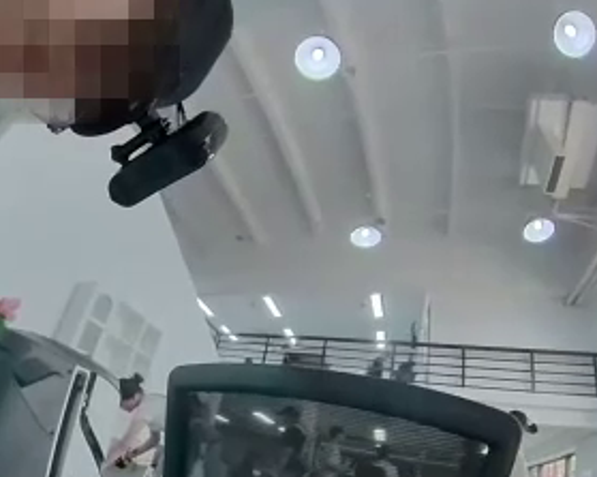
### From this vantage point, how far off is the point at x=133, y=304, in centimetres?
279.0 cm

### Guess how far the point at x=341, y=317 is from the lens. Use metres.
7.185 m

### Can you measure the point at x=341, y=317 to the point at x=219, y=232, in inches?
130.9 in

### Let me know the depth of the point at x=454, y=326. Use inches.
245.3 in

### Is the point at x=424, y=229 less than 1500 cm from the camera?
Yep

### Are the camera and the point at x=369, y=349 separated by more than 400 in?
Nope

